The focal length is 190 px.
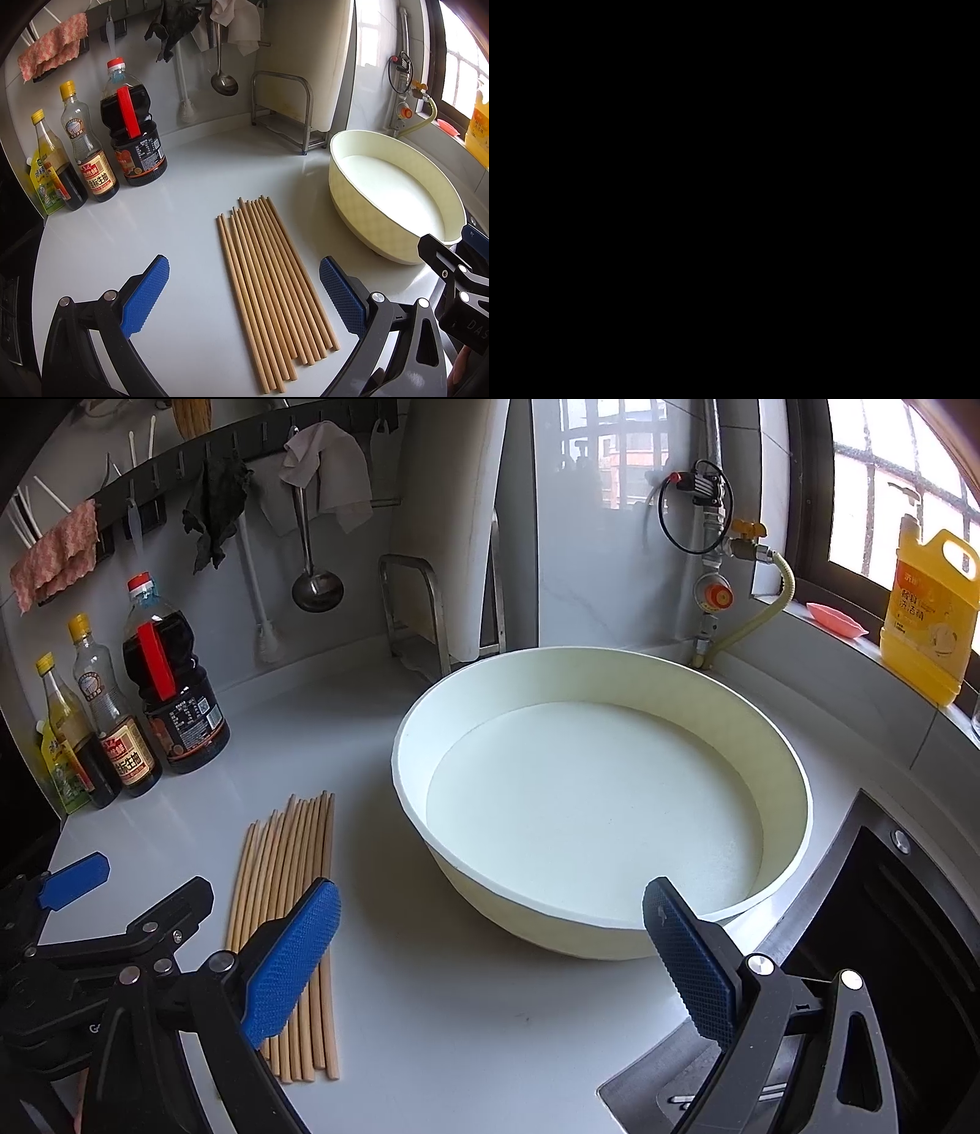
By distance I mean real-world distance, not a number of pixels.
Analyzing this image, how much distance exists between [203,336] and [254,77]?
54.3 centimetres

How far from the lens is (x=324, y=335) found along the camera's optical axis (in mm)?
147

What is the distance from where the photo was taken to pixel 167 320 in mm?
168

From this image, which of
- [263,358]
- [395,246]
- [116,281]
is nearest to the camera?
[263,358]

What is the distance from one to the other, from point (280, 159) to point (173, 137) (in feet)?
0.915

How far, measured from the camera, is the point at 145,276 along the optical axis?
0.081m

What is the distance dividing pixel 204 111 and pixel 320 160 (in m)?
0.318

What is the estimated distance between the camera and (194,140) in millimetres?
473

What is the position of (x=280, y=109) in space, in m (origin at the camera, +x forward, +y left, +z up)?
(0.404, -0.084, 0.228)

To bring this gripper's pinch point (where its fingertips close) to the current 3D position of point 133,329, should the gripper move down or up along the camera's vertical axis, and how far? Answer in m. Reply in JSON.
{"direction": "down", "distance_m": 0.020}

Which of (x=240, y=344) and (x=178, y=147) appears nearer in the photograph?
(x=240, y=344)

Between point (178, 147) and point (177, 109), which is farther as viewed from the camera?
point (178, 147)

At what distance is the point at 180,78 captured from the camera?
1.168ft

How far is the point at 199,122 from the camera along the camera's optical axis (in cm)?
45.6

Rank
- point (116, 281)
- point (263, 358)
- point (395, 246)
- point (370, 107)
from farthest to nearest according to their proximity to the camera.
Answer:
point (370, 107)
point (116, 281)
point (395, 246)
point (263, 358)

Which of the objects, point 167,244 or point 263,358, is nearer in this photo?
point 263,358

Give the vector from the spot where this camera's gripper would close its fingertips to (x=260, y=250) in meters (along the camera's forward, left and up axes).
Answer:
(0.099, -0.020, -0.023)

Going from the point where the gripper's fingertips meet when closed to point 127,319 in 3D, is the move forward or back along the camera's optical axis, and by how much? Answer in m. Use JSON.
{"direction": "back", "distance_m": 0.075}

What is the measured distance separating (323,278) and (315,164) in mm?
305

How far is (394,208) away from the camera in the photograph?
23.4 cm

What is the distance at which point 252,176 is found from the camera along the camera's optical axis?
0.345 m

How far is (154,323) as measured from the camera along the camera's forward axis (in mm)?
164

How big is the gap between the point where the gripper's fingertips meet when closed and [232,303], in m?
0.093

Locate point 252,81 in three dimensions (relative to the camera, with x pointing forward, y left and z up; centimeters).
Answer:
(42.5, -2.1, 32.8)

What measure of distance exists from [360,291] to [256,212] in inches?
8.31

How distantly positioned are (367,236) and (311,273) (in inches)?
3.43

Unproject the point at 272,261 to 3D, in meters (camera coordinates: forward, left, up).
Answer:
(0.218, -0.033, -0.069)
